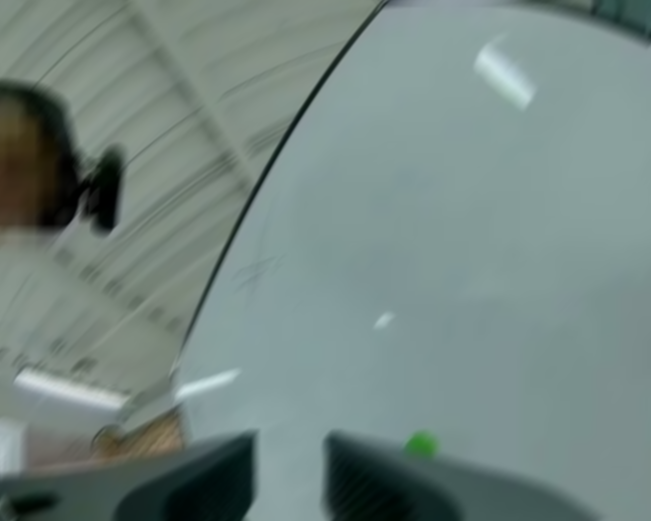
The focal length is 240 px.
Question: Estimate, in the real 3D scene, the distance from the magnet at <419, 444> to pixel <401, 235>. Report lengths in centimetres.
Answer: Pixel <401, 235> lies at a distance from the magnet at <419, 444> of about 19.8 centimeters.

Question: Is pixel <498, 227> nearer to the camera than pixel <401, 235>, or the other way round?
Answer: Between pixel <401, 235> and pixel <498, 227>, the one closer to the camera is pixel <498, 227>.

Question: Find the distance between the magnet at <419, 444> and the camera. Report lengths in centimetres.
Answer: Relative to the camera, the magnet at <419, 444> sits at a depth of 16.5 centimeters.

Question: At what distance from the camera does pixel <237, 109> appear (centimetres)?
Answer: Pixel <237, 109> appears at a camera distance of 131.3 centimeters.

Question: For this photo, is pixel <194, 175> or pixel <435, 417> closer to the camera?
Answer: Comparing pixel <194, 175> and pixel <435, 417>, the smaller distance from the camera belongs to pixel <435, 417>.

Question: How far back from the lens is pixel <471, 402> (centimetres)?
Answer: The depth of pixel <471, 402> is 15.4 centimeters.

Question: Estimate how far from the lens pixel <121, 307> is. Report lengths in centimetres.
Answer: Looking through the camera, pixel <121, 307> is about 155.6 centimeters away.

